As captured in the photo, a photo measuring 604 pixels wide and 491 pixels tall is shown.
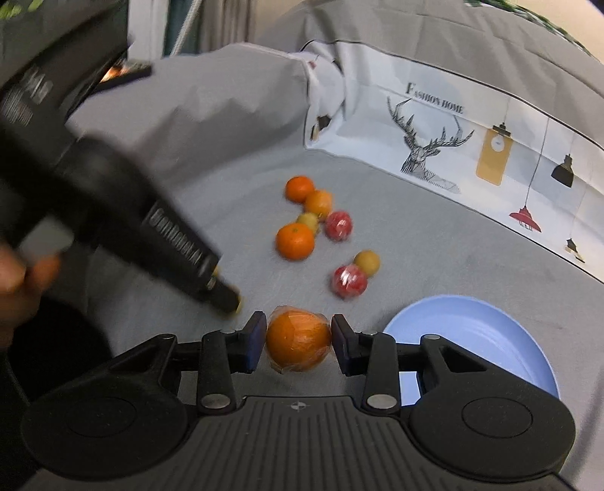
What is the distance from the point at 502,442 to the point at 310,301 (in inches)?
8.55

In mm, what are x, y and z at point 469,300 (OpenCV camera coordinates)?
(161, 45, 232)

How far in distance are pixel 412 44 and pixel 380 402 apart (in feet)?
2.145

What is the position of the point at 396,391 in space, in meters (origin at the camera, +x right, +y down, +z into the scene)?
(0.024, 0.034, 0.061)

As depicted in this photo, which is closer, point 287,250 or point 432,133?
point 287,250

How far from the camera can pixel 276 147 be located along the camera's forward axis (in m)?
0.449

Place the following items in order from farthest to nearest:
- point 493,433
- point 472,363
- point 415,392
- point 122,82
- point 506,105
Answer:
point 506,105 > point 122,82 > point 415,392 > point 472,363 > point 493,433

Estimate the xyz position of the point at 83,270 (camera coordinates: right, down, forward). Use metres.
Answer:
(-0.183, 0.015, 0.189)

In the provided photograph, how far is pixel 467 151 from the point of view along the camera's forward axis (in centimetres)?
48.1

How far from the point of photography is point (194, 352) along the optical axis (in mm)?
88

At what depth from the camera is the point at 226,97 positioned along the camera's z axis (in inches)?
11.49

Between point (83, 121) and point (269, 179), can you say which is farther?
point (269, 179)

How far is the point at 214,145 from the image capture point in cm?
31.9

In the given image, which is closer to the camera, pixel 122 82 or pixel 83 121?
pixel 83 121

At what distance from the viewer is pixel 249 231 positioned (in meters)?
0.311

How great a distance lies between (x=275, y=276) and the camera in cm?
26.7

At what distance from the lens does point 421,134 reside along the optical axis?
0.512 m

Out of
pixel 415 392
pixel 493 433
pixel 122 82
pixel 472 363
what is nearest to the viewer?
pixel 493 433

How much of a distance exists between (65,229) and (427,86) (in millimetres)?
626

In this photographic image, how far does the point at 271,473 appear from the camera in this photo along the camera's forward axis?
0.118 ft

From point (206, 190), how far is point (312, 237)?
160 mm

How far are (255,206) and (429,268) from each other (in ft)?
0.737

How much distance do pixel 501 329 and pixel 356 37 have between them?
0.602 metres
